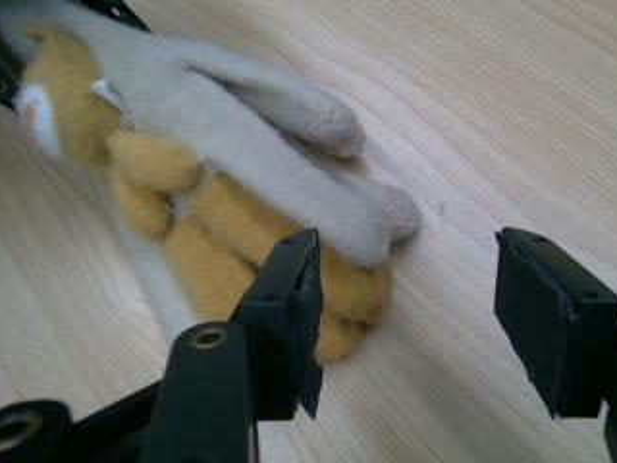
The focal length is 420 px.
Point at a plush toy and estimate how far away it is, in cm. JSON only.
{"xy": [134, 99], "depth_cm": 14.3}
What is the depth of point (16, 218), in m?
0.173
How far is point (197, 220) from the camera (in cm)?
15.2
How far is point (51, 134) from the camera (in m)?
0.136
